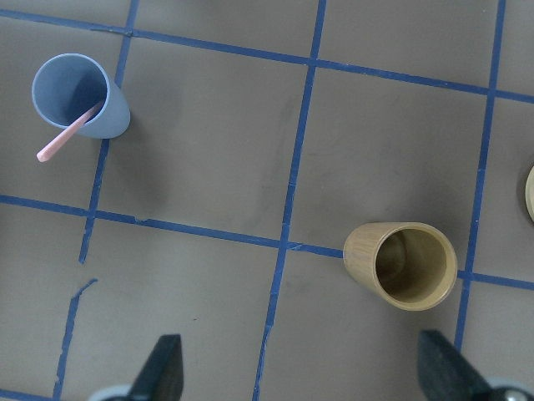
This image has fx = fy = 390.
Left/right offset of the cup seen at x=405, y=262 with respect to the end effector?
right 152 mm
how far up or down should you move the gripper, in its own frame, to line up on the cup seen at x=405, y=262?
down 52 mm
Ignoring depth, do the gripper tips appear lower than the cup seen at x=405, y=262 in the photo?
yes
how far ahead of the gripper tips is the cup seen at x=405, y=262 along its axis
307 mm
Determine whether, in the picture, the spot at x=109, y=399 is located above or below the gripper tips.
below
